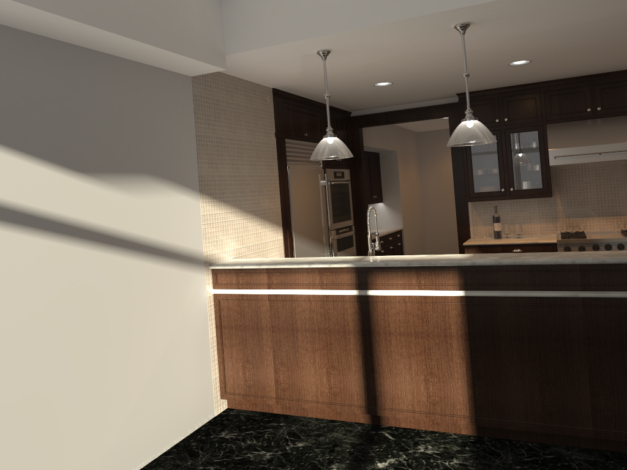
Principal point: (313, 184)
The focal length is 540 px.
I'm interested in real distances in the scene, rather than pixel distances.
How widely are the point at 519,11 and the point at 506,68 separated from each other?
5.69 ft

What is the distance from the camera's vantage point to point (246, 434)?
11.8 feet

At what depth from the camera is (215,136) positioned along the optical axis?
4.20m

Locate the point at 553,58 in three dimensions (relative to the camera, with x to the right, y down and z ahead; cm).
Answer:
(211, -110, 474)

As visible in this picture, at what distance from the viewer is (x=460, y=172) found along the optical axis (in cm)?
650

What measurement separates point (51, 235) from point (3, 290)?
0.36 meters

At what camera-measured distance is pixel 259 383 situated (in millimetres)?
3875

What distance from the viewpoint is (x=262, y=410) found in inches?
155

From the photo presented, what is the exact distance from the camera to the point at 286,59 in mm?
4095

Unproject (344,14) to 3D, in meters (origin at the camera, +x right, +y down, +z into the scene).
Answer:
(0.20, -1.09, 3.48)

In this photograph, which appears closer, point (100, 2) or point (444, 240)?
point (100, 2)

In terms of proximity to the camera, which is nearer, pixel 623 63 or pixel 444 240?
pixel 623 63

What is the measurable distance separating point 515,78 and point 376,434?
12.5 ft

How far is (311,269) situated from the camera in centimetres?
368

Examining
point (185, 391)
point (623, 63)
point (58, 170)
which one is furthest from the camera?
point (623, 63)

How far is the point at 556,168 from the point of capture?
239 inches

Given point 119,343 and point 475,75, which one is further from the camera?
point 475,75

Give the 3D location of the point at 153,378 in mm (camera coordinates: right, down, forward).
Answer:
(-999, 1219, 3385)

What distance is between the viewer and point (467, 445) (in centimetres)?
321

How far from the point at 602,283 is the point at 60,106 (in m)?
3.10

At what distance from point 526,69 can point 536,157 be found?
118cm

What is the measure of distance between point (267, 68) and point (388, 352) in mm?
2337

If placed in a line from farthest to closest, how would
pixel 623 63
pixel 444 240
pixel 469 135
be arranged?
pixel 444 240, pixel 623 63, pixel 469 135
